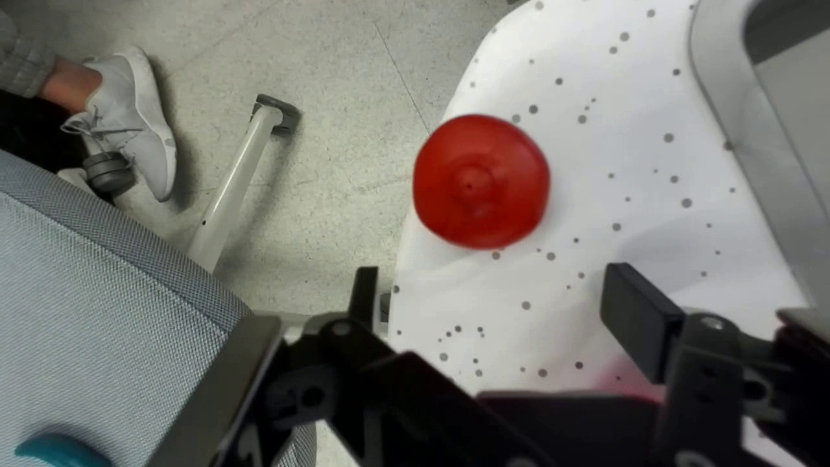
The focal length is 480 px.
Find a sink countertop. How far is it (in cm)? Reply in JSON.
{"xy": [552, 84], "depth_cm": 16.2}
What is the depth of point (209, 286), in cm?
32.2
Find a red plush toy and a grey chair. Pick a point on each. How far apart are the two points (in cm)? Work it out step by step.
Red plush toy: at (481, 181), depth ≈ 14.0 cm
Grey chair: at (130, 311), depth ≈ 30.7 cm
Gap across the image ≈ 21.3 cm
Depth gap = 30.7 - 14.0 = 16.7 cm
Straight-line distance = √(gap across the image² + depth gap²) = √(21.3² + 16.7²) = 27.1 cm
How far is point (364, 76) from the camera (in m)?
0.709
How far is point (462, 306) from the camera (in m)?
0.179
